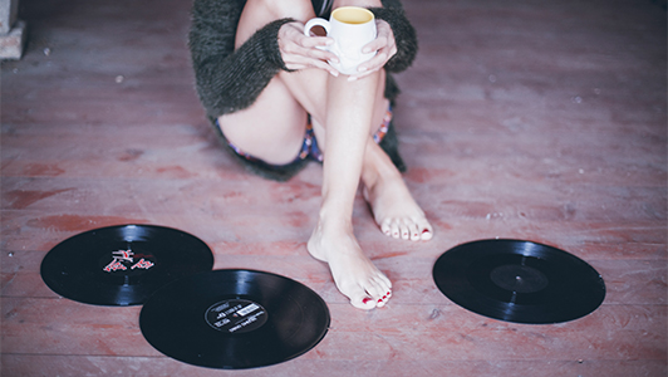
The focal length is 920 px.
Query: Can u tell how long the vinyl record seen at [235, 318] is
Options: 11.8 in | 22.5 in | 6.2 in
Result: 11.8 in
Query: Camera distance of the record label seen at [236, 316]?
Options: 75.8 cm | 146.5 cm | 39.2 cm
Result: 146.5 cm
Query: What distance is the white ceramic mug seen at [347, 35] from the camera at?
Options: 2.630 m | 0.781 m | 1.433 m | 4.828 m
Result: 1.433 m
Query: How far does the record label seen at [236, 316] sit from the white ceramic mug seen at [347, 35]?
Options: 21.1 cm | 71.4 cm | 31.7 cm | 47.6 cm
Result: 47.6 cm
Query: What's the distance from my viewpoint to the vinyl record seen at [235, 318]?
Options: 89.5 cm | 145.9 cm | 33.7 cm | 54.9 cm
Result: 145.9 cm
